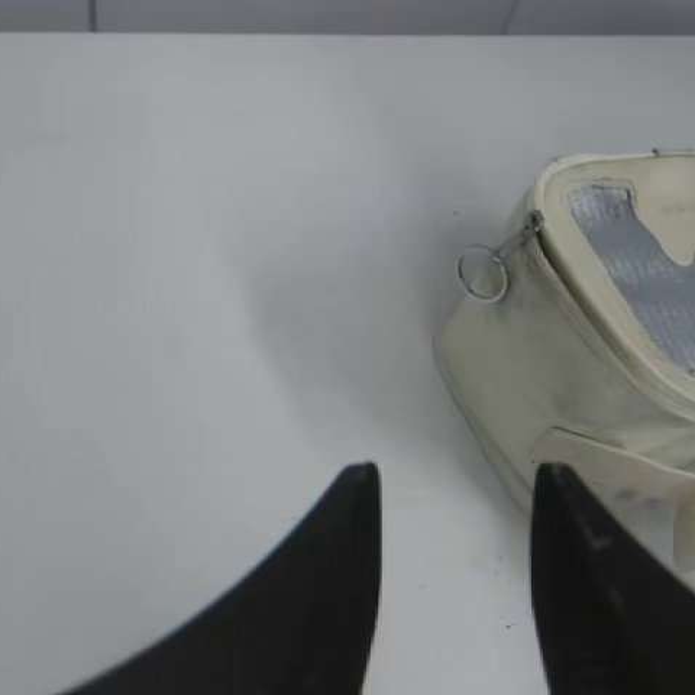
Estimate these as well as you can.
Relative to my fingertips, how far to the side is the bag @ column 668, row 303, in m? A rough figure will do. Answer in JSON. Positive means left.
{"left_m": -0.10}
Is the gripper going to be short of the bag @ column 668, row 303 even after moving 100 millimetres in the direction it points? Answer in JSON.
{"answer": true}
